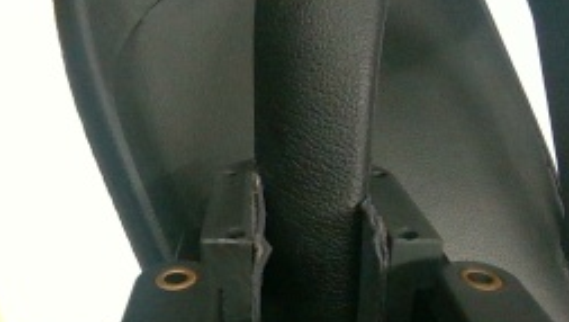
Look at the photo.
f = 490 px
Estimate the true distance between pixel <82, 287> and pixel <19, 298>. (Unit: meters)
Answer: 0.042
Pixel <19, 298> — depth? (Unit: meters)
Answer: 0.306
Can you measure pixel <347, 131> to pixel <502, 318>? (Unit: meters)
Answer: 0.041
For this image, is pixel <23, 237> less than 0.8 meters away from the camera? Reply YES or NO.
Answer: YES
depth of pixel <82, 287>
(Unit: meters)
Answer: 0.312
